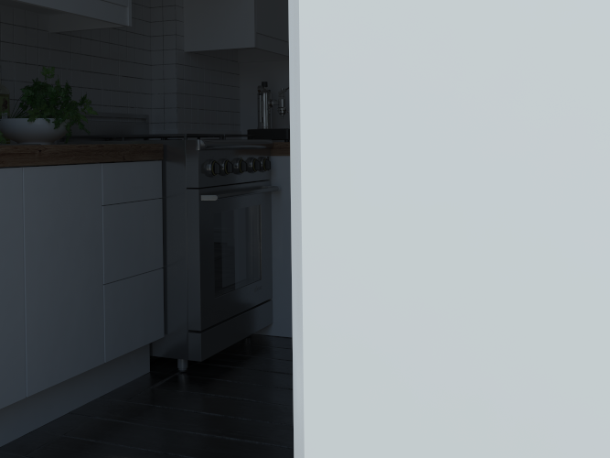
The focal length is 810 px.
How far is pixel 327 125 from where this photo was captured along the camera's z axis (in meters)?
0.44

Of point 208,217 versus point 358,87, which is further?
point 208,217

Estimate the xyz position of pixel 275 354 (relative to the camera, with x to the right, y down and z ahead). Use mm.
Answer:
(-125, 515, 3410)

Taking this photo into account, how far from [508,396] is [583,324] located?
0.17 ft

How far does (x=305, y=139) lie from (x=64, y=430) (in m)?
2.27

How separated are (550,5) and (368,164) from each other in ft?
0.39

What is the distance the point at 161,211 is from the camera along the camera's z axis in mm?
3031

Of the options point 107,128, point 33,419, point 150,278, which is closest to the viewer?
point 33,419

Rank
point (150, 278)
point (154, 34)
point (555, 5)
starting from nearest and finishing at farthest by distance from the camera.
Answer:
point (555, 5)
point (150, 278)
point (154, 34)

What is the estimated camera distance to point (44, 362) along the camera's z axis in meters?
2.41

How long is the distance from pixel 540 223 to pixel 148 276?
265 cm

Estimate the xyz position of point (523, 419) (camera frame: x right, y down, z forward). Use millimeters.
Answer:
(108, 94, 422)

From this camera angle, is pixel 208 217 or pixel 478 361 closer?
pixel 478 361

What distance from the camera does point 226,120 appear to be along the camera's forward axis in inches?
171

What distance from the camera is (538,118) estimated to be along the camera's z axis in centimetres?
40

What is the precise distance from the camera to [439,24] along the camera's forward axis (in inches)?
16.3

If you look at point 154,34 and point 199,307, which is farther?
point 154,34

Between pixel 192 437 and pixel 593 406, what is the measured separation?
2169mm

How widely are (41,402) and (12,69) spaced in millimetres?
1245

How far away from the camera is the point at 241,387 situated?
2950 mm

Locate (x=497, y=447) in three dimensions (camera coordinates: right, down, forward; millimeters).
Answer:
(96, 109, 428)

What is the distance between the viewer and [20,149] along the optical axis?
2.25m

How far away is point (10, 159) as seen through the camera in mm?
2216
